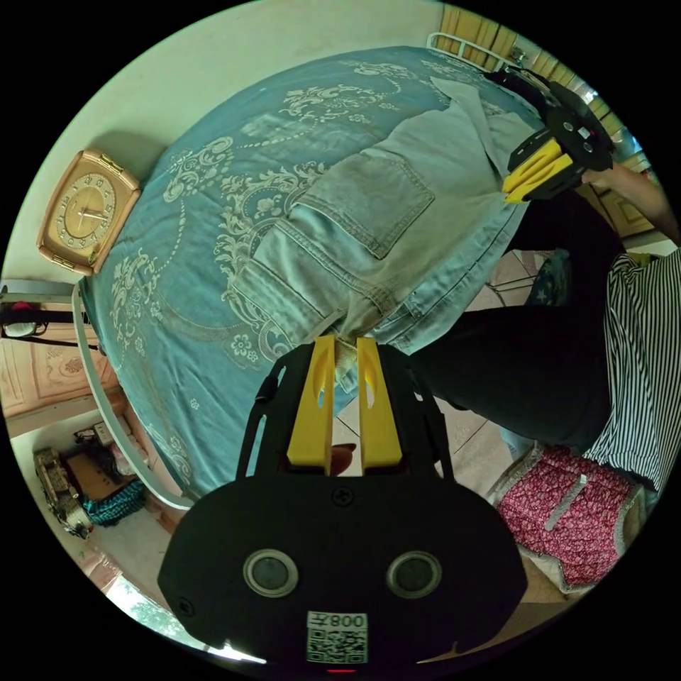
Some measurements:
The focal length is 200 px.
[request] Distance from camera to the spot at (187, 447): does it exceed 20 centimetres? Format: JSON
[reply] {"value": true}
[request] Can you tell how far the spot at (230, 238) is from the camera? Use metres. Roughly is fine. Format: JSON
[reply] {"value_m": 0.31}
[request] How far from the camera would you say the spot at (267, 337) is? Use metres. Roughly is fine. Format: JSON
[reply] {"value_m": 0.31}
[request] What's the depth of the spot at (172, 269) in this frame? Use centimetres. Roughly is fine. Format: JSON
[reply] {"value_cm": 32}
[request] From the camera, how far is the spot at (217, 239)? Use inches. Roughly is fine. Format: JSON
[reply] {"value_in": 12}
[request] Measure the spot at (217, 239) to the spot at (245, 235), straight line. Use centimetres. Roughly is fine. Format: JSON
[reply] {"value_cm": 7}
